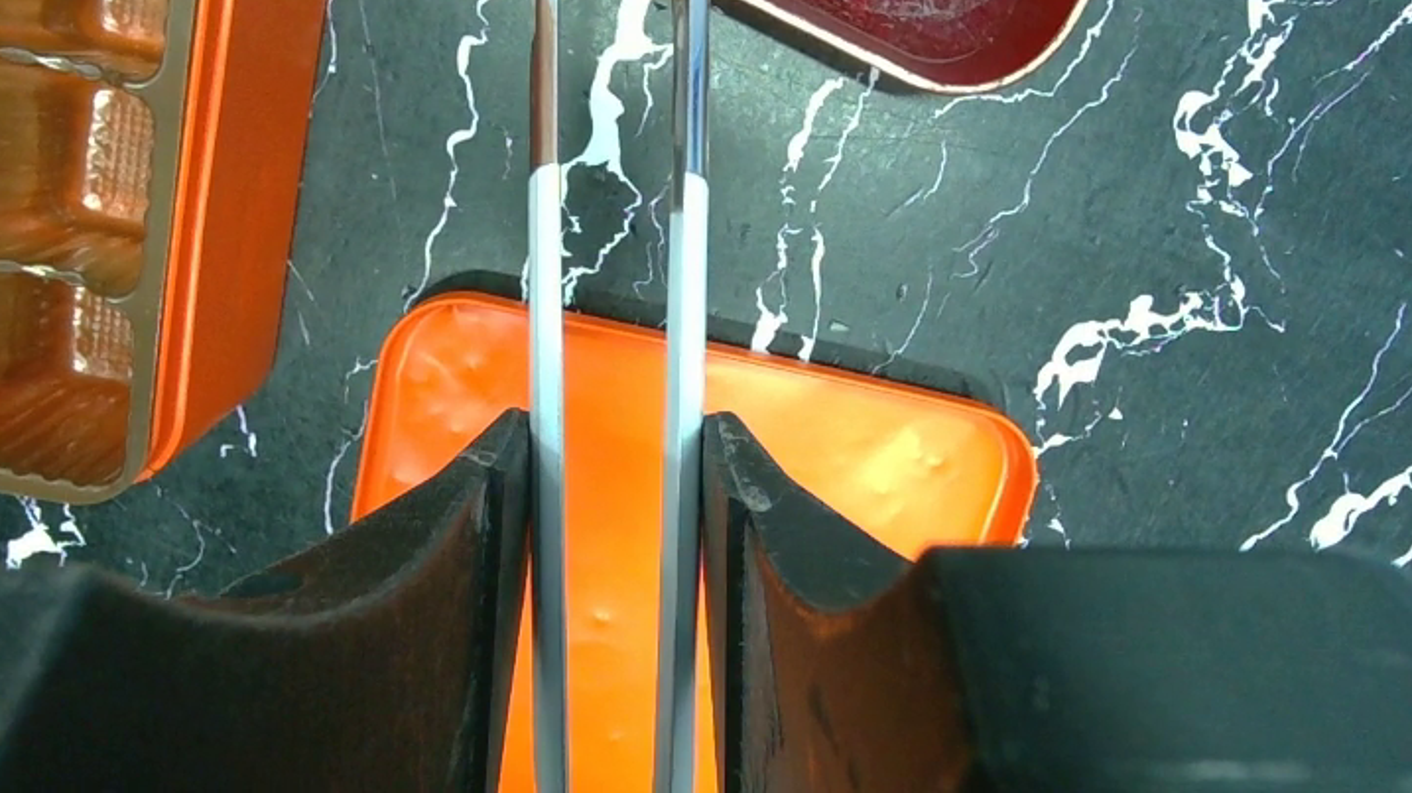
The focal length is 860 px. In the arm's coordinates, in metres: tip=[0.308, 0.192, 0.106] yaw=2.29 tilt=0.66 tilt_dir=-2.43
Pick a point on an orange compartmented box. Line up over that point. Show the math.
Orange compartmented box: pixel (77, 10)
Where the gripper would land: (624, 328)
Error right in the picture ~ -0.124 m
Error up in the picture ~ 0.079 m
Picture right, in the arm's axes = (cos(yaw), sin(yaw)) = (cos(2.29), sin(2.29)) = (-0.659, 0.752)
Picture up, in the arm's axes = (-sin(yaw), cos(yaw)) = (-0.752, -0.659)
Move = error right * picture right + error up * picture up = -0.124 * (-0.659, 0.752) + 0.079 * (-0.752, -0.659) = (0.022, -0.145) m
Goal = tip + move = (0.308, 0.192) + (0.022, -0.145) = (0.330, 0.047) m
Length of the move = sqrt(0.022**2 + (-0.145)**2) = 0.147 m
Lined up before moving (within 0.02 m)? 0.147 >= 0.02, so no
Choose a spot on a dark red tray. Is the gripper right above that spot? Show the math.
Dark red tray: pixel (952, 6)
Where the gripper would land: (624, 328)
Error right in the picture ~ 0.084 m
Error up in the picture ~ 0.084 m
Picture right, in the arm's axes = (cos(yaw), sin(yaw)) = (cos(2.29), sin(2.29)) = (-0.659, 0.752)
Picture up, in the arm's axes = (-sin(yaw), cos(yaw)) = (-0.752, -0.659)
Move = error right * picture right + error up * picture up = 0.084 * (-0.659, 0.752) + 0.084 * (-0.752, -0.659) = (-0.119, 0.008) m
Goal = tip + move = (0.308, 0.192) + (-0.119, 0.008) = (0.189, 0.200) m
Length of the move = sqrt((-0.119)**2 + 0.008**2) = 0.119 m
Lined up (within 0.02 m)? 0.119 >= 0.02, so no
